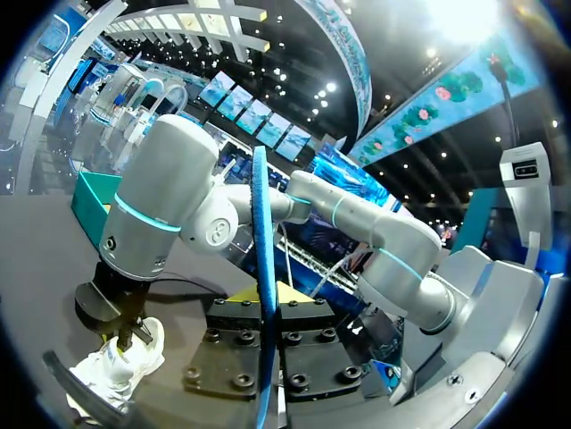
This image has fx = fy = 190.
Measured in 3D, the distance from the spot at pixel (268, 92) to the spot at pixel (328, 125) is 2.60 meters.
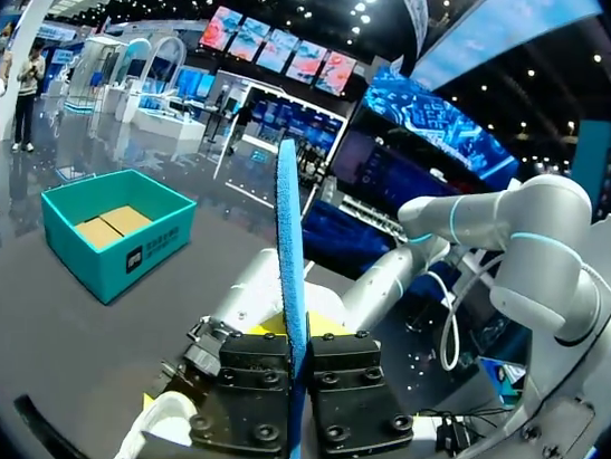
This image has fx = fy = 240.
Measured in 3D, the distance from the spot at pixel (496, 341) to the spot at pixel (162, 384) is 2.20 meters.
